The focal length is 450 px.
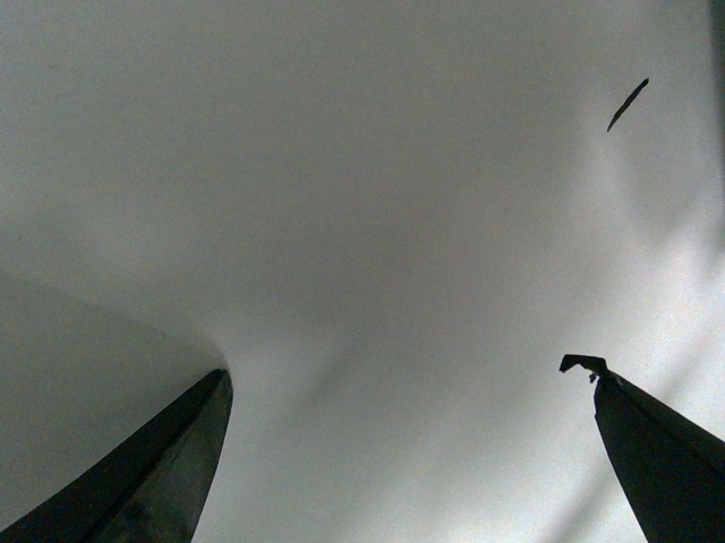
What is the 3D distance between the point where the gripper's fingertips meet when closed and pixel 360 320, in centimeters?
2.1

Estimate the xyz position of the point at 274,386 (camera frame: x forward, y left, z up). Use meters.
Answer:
(0.109, 0.021, -0.026)

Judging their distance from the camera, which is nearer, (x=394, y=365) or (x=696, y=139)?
(x=394, y=365)

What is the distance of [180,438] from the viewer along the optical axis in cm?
7.7

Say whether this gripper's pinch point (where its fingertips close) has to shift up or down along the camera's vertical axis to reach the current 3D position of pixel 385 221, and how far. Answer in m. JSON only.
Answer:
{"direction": "up", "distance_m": 0.036}

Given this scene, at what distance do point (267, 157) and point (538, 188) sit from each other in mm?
91

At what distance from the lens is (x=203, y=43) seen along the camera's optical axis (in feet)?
0.264

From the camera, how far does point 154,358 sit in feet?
0.305

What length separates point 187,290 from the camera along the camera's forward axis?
0.092 meters

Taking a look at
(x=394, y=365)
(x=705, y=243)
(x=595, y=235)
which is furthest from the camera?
(x=705, y=243)

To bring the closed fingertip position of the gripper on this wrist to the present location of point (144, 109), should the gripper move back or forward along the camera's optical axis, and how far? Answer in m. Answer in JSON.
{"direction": "back", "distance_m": 0.023}

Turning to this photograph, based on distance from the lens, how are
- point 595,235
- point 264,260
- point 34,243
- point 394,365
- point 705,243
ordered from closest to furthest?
1. point 34,243
2. point 264,260
3. point 394,365
4. point 595,235
5. point 705,243

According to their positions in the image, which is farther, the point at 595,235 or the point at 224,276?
the point at 595,235

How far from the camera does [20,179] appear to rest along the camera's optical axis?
7.3 centimetres

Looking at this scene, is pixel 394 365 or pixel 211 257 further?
pixel 394 365

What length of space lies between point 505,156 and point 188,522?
11.9cm

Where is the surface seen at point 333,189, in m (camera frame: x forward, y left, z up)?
(0.103, 0.006, 0.020)

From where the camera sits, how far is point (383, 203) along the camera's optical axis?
11.1cm

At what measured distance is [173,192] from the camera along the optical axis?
0.280ft

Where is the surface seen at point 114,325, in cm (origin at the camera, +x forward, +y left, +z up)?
(8.7, 4.8, -0.9)

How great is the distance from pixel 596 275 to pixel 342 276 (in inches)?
4.88

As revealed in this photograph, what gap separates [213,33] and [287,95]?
17 mm

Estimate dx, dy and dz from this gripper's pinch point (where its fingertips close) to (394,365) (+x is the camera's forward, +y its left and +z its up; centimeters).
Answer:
(2.9, -0.1, -0.4)

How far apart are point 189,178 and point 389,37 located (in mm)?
53

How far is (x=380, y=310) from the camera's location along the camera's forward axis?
0.120 m

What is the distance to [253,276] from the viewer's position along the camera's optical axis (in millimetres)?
98

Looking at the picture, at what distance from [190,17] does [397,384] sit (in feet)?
0.337
